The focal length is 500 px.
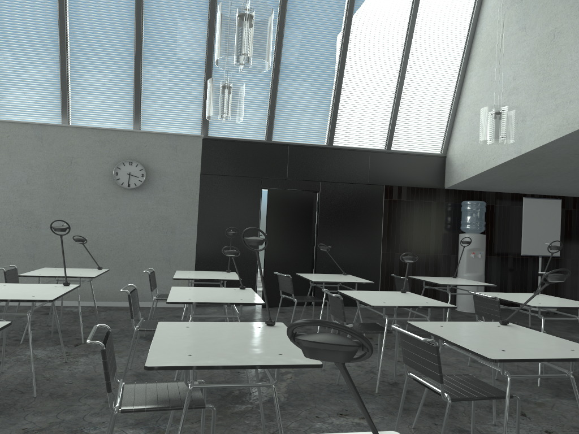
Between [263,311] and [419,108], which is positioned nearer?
[263,311]

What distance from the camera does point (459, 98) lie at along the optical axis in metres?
8.10

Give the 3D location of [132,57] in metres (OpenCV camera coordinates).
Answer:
(-2.23, -2.26, 7.11)

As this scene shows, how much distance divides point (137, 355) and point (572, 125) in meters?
5.22

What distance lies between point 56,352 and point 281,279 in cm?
241

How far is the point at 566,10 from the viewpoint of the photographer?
5894 mm

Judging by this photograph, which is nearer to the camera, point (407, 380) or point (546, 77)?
point (407, 380)

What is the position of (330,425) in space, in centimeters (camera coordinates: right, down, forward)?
(25, 130, 311)

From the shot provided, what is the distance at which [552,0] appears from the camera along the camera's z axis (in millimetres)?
6149

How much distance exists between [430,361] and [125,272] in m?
5.57

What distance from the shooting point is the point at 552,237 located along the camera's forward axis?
27.2 feet

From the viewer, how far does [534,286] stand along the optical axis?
28.5ft

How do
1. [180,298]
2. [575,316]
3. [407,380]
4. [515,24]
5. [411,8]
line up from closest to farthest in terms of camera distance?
[407,380]
[180,298]
[575,316]
[515,24]
[411,8]

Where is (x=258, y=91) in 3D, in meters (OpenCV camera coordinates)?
(-0.47, -1.90, 7.59)

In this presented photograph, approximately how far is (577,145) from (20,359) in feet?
21.0

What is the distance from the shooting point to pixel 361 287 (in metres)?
8.07

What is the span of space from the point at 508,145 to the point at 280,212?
132 inches

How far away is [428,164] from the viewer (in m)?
8.32

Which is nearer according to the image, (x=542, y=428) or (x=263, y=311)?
(x=542, y=428)

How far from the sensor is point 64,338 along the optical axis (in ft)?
16.7

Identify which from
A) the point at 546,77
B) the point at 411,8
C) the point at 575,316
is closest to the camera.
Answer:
the point at 575,316

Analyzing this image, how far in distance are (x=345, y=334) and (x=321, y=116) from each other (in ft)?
11.8

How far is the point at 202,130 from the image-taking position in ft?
24.9
